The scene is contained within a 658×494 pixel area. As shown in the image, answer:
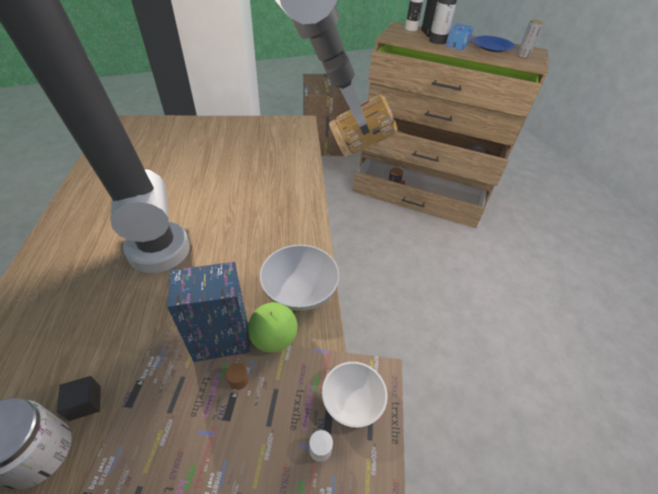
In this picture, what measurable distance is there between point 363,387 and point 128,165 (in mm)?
518

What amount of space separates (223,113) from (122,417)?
3.855ft

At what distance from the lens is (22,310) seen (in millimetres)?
670

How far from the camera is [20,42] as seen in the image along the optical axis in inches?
17.49

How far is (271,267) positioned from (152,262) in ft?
0.746

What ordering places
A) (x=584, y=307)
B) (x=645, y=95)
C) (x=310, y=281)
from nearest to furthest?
(x=310, y=281) → (x=584, y=307) → (x=645, y=95)

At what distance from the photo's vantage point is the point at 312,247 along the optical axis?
0.741 meters

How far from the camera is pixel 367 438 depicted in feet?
1.805

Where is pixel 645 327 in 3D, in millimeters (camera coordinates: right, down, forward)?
(1338, 339, 1576)

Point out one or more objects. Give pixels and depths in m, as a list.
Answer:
- bowl (354, 394): 0.589 m
- box (209, 310): 0.523 m
- cylinder (237, 376): 0.575 m

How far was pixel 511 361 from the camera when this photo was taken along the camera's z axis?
1.439m

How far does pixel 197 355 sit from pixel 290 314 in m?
0.163

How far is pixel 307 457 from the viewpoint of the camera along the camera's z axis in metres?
0.529

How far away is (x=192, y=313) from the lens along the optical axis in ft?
1.702

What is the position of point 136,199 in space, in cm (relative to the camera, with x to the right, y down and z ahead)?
(-32.5, -8.0, 62.8)

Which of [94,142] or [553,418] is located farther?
[553,418]

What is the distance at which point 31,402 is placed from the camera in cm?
49.1

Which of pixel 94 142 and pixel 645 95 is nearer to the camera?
pixel 94 142
